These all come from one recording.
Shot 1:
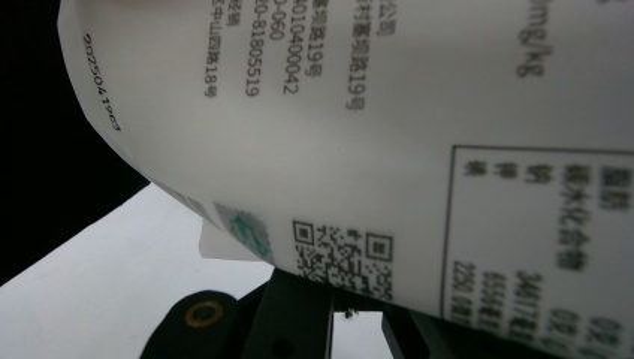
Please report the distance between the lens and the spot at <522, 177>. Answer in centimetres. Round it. I'd estimate 5 centimetres.
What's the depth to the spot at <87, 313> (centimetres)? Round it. Depth: 24 centimetres.
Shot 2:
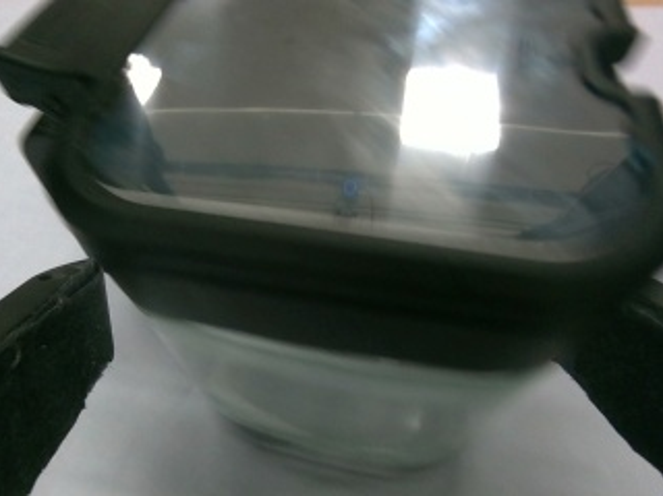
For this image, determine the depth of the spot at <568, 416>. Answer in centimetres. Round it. About 12 centimetres from the camera.
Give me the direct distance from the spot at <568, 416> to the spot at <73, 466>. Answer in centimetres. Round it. roughly 13 centimetres
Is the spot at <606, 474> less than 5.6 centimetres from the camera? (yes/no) no
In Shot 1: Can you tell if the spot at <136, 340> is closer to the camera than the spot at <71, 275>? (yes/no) yes
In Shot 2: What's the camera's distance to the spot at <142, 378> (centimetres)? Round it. Around 13 centimetres.
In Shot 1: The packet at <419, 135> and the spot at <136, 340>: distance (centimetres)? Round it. ~23 centimetres
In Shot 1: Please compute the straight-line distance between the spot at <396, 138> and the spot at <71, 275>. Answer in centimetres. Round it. ~34 centimetres
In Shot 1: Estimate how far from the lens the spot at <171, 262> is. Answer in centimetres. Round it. The spot at <171, 262> sits about 26 centimetres away.
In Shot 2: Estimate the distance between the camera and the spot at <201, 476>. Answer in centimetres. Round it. Roughly 11 centimetres.
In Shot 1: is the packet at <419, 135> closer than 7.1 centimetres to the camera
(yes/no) yes
